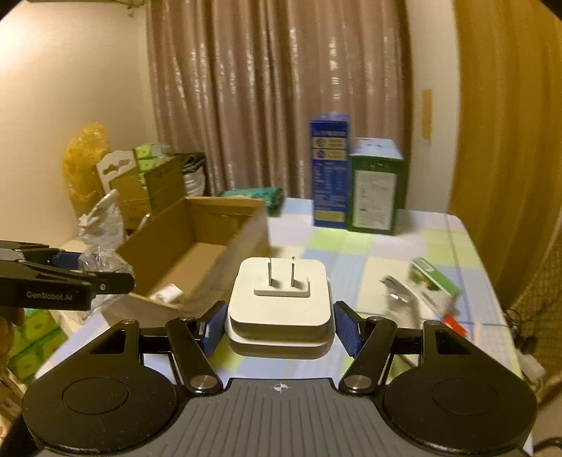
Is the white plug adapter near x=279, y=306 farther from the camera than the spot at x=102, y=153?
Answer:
No.
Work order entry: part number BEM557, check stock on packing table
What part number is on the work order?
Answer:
BEM557
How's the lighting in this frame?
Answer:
Soft and fairly bright indoors
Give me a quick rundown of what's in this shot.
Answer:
A cluttered table holds an open cardboard box, some cartons and a few smaller items, with long curtains behind it. Black gripper parts fill the bottom of the frame, and a white two-pin plug piece sits between them. More boxes and bags are piled up on the left.
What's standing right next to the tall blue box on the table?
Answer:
A dark green box with a white panel on its front stands next to it.
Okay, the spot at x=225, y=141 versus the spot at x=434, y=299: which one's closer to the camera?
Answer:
The spot at x=434, y=299.
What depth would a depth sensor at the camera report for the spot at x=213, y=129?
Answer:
Roughly 1.65m.
